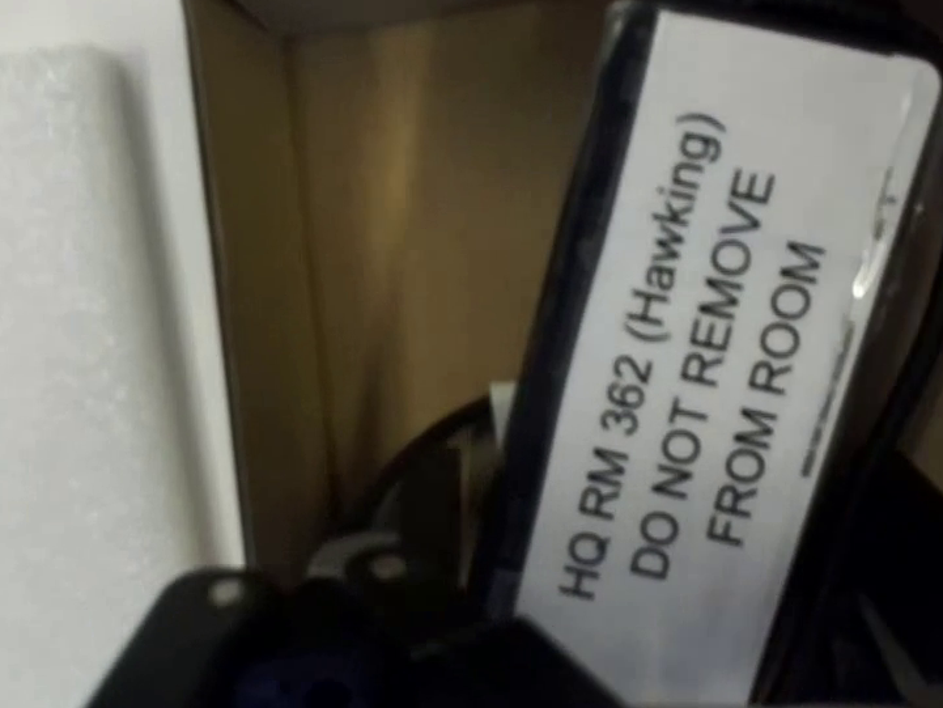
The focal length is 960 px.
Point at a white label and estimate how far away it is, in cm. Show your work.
Location: (778, 128)
Edges: (580, 331), (843, 398)
Apparent size = √((843 - 580)² + (398 - 331)²) = 271 px
Actual size ≈ 3.8 cm
Depth = focal length × actual size / apparent size = 960 × 3.8 / 271 = 13.5 cm
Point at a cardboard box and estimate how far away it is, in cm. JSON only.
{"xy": [395, 41], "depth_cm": 16.1}
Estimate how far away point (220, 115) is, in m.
0.131
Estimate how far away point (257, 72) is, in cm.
14.7
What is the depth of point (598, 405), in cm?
13.7
